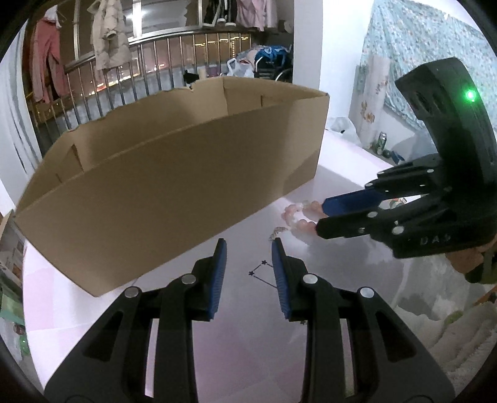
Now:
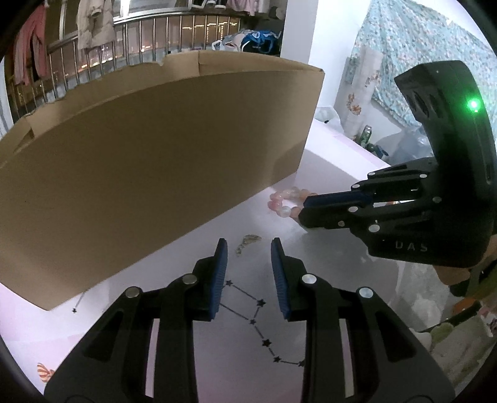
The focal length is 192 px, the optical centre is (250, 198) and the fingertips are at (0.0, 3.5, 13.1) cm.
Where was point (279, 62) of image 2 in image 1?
[289, 88]
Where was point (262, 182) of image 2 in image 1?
[279, 193]
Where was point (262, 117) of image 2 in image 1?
[277, 139]
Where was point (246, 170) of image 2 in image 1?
[265, 183]
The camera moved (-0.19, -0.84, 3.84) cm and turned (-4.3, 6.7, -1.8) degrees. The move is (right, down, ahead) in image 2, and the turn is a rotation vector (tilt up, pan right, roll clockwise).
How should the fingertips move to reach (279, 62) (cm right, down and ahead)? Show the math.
Same point in image 1: (289, 88)
Lens distortion: too large to triangulate
Depth by eye: about 14.9 cm
Right of the camera: about 2.8 cm
Down from the camera: about -13.2 cm
Offset = (right, down, depth) - fingertips = (2.8, -13.2, 14.9) - (0.0, 3.5, 13.1) = (2.8, -16.7, 1.8) cm
If I closed now, would that point be between the fingertips? no
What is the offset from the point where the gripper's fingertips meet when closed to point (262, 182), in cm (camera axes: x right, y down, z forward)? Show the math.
Same point in image 1: (279, 193)
Lens distortion: small
Without the rotation = (279, 193) rotated by (4.3, -6.7, 1.8) degrees = (257, 179)
Shift in x = 257 - 262 = -5 px, too small to triangulate
Depth by eye: about 16.8 cm
Right of the camera = (x - centre x) * depth / focal length = (262 - 250) * 16.8 / 192 = 1.1 cm
Down from the camera = (y - centre y) * depth / focal length = (182 - 198) * 16.8 / 192 = -1.4 cm
Offset = (right, down, depth) - fingertips = (1.1, -1.4, 16.8) - (0.0, 3.5, 13.1) = (1.1, -4.9, 3.7) cm
If I closed now, would that point be between the fingertips? no
